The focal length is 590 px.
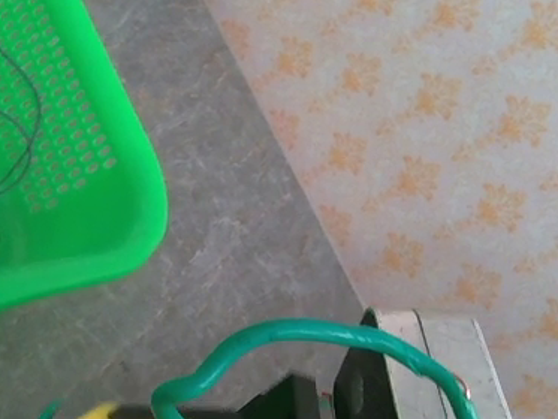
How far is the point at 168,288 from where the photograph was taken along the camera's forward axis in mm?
431

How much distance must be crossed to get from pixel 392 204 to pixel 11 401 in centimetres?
53.3

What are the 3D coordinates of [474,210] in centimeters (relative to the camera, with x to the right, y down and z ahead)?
(21.8, 0.2, 69.1)

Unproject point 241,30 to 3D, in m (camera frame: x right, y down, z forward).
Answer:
(-0.052, -0.238, 0.806)

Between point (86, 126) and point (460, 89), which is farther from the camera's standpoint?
point (460, 89)

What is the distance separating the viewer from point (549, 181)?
653 millimetres

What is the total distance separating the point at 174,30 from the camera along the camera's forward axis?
62.9cm

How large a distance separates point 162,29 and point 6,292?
453mm

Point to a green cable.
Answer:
[340,335]

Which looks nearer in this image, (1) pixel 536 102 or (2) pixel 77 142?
(2) pixel 77 142

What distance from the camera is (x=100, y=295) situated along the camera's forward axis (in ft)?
1.24

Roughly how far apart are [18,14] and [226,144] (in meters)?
0.28

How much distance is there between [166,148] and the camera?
51.4 cm

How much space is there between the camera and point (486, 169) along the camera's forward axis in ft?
2.23

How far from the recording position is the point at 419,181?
71.6cm

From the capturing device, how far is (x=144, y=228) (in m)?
0.30

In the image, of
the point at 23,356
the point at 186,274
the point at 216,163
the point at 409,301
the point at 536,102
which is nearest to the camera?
the point at 23,356

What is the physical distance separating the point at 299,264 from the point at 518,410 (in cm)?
32.2
